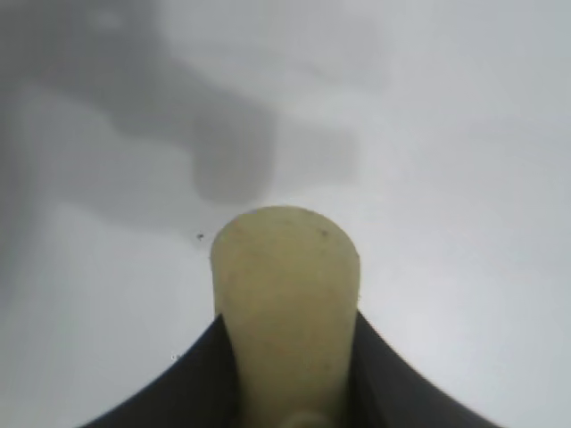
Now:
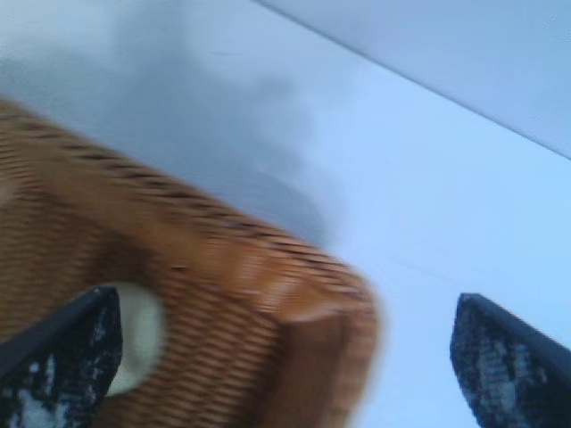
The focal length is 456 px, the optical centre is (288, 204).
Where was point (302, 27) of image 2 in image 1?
out of view
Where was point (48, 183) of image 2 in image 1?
out of view
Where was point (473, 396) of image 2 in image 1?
on the gripper
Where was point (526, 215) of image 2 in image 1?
out of view
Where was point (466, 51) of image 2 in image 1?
out of view
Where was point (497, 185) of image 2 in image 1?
out of view
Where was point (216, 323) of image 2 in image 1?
out of view
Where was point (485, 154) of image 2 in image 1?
out of view
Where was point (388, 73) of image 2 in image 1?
out of view
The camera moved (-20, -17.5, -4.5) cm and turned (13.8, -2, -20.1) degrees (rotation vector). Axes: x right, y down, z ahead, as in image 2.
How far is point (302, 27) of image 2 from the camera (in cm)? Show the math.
Same point in image 1: out of view, so can't triangulate
Depth ≈ 31.4 cm
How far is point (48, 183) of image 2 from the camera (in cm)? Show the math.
Same point in image 1: out of view, so can't triangulate
Depth ≈ 27.4 cm
